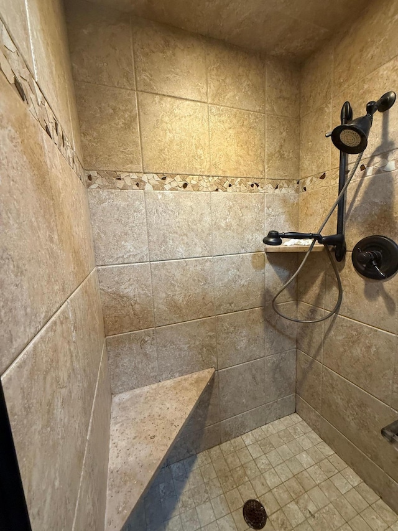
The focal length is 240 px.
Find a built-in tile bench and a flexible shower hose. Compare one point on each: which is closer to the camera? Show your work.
Built-in tile bench: pixel (146, 438), depth ≈ 76.6 cm
Flexible shower hose: pixel (329, 257), depth ≈ 99.9 cm
Comparison: 76.6 < 99.9
Closer: built-in tile bench
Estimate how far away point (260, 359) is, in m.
1.154
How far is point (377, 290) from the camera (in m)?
0.880
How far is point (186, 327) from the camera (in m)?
1.009
